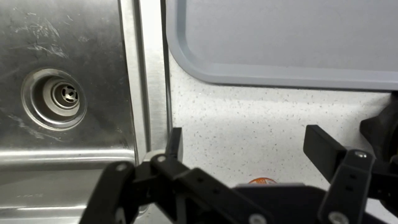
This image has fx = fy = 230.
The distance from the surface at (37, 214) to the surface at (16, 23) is 31 cm.
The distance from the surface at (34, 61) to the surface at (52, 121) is 11 cm.
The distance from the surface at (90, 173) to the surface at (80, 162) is 3 cm.
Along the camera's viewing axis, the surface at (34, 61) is 39 cm out.
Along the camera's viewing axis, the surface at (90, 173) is 40 cm out.
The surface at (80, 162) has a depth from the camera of 41 cm.
